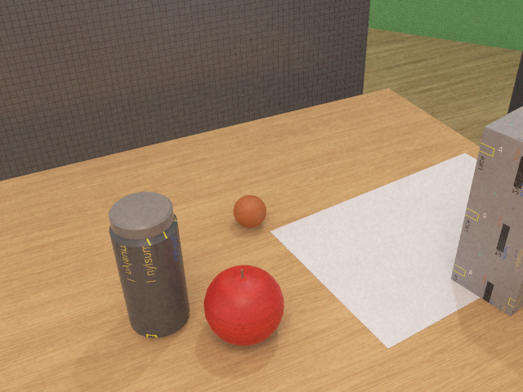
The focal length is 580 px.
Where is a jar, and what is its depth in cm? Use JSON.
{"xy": [149, 263], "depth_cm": 54.1}
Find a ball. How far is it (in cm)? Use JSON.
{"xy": [249, 211], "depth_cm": 72.6}
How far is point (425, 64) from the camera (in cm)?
323.3
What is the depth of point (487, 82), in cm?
301.0
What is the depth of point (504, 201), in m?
0.565
